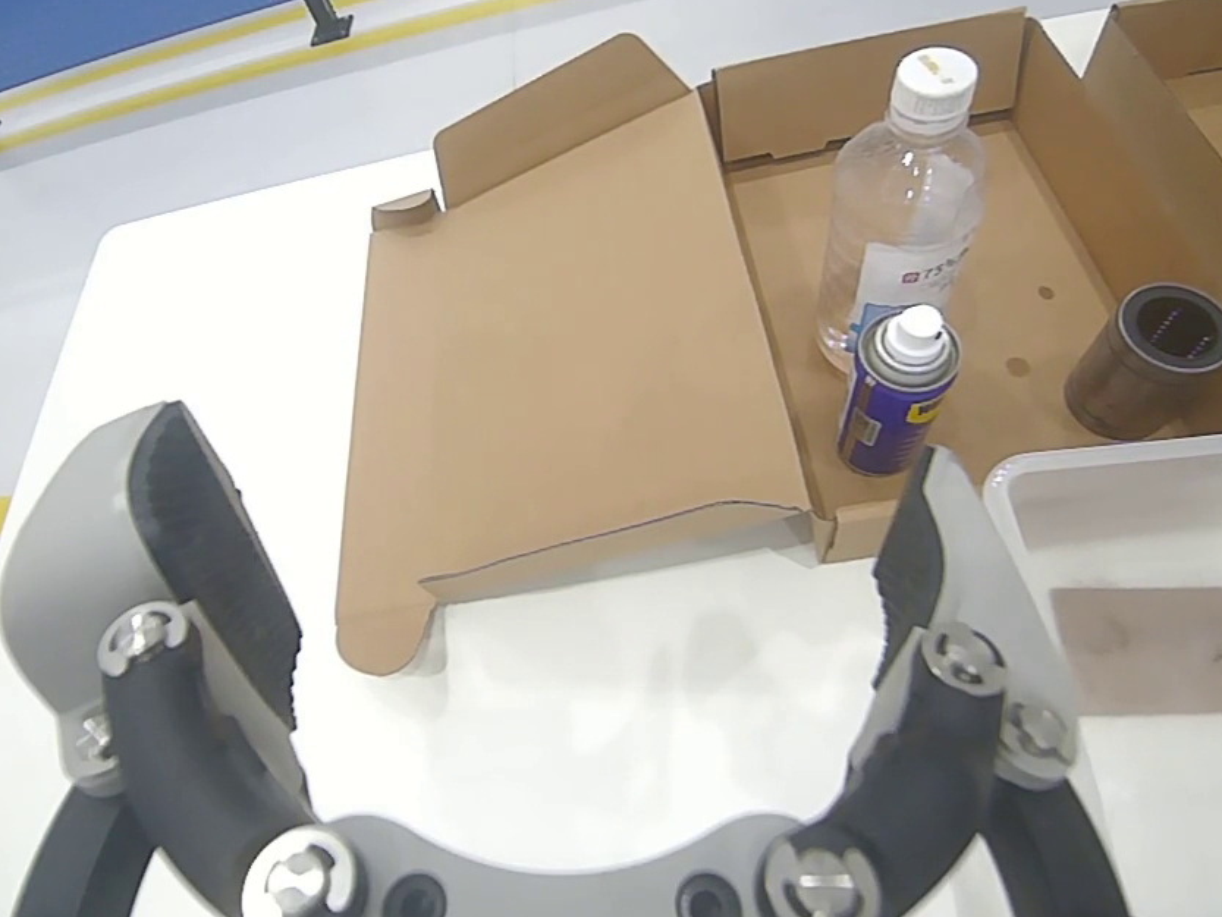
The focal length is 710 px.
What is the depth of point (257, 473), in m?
0.470
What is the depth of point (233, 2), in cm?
228.0
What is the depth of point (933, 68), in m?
0.266
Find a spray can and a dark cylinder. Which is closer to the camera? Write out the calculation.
Spray can: pixel (904, 351), depth ~ 29.7 cm
Dark cylinder: pixel (1165, 341), depth ~ 32.9 cm
Compare the depths: 29.7 < 32.9
Closer: spray can
